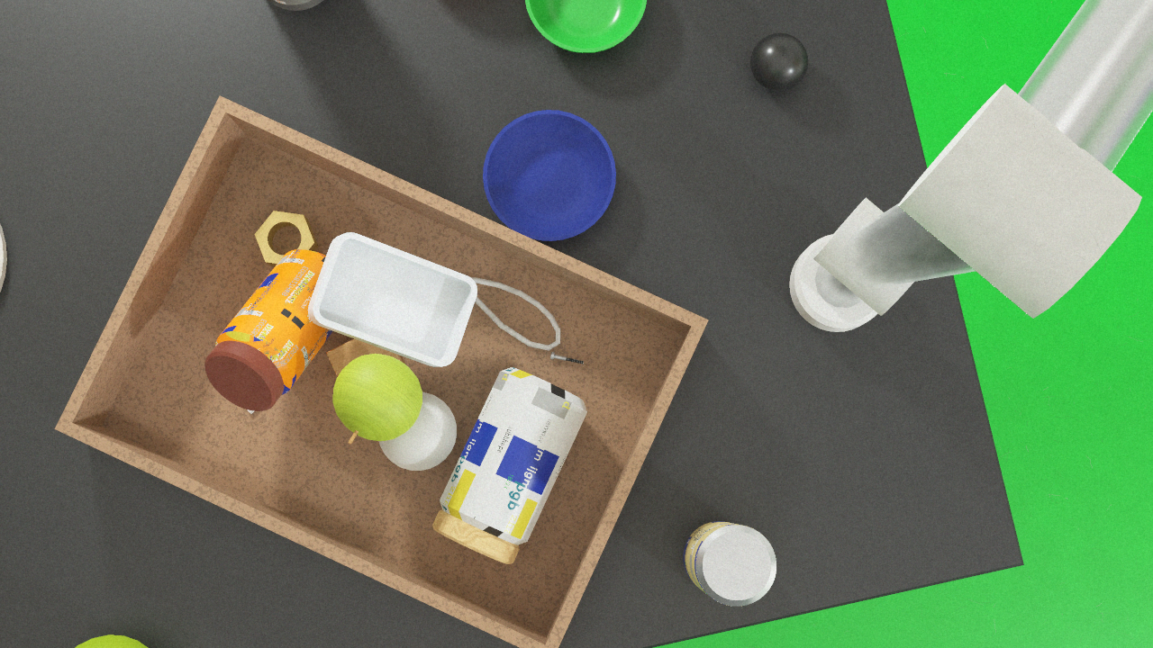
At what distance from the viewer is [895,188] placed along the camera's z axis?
1.24 m

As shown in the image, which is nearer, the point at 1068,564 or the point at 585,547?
the point at 585,547

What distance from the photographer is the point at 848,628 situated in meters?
1.97

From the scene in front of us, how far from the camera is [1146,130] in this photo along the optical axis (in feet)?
6.66

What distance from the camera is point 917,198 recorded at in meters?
0.54

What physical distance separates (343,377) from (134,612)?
25.3 centimetres

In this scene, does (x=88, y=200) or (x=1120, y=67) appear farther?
(x=88, y=200)

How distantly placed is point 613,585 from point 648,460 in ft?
0.31

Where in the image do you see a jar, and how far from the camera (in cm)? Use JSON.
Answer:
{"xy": [269, 336], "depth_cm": 112.9}

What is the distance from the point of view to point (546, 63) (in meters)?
1.25

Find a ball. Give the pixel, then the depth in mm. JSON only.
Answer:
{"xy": [779, 62], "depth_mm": 1210}

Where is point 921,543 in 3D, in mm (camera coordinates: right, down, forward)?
(254, 161, 1217)

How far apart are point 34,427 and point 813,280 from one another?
0.58 metres

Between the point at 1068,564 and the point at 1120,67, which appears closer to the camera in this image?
the point at 1120,67

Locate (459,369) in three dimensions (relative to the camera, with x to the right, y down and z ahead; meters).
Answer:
(-0.086, 0.034, 1.226)

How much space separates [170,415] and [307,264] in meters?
0.16

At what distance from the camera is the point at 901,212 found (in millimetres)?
736

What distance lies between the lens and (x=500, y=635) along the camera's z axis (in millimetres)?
1136

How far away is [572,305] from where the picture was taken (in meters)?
1.23
